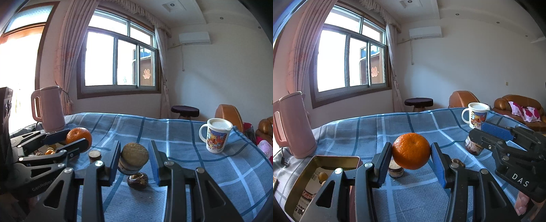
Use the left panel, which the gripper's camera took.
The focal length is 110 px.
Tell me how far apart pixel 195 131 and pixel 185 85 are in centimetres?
227.4

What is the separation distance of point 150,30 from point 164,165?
265.9 centimetres

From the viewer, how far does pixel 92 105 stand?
1.308 meters

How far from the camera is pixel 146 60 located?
6.795 feet

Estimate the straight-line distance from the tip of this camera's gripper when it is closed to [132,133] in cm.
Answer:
27.1

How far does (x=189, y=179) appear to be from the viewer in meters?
0.061

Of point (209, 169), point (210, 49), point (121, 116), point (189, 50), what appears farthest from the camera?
point (189, 50)

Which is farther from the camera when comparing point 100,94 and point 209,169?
point 100,94

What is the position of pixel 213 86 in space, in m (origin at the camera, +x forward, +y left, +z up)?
(1.716, -1.756, 0.661)

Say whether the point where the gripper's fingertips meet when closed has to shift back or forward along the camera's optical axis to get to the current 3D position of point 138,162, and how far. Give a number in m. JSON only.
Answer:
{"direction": "back", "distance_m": 0.018}

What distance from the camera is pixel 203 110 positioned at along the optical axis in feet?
6.588

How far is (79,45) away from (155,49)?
180.2 centimetres

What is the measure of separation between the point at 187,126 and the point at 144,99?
1709mm

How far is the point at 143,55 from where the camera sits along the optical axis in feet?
6.374

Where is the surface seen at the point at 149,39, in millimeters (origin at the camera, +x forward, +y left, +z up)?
(2043, -399, 1915)

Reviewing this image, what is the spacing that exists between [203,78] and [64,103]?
2.597 m

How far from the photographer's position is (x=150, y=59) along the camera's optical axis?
7.070ft

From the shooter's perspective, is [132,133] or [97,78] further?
[97,78]

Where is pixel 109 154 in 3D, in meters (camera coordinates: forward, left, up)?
(0.092, 0.023, -0.035)

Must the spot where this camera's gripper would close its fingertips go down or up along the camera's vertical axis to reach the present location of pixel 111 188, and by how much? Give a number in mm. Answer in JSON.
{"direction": "down", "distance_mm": 108}

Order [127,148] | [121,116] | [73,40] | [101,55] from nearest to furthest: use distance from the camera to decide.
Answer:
[127,148] → [121,116] → [73,40] → [101,55]

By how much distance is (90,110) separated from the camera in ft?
4.276

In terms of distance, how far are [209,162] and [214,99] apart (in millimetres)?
2262

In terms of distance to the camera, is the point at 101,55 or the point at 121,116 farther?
the point at 101,55

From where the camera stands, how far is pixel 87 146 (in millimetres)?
143

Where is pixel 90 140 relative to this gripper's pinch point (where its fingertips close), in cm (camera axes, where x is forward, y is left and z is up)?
(3.2, 7.2, -0.2)

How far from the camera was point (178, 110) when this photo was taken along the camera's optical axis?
1.921 m
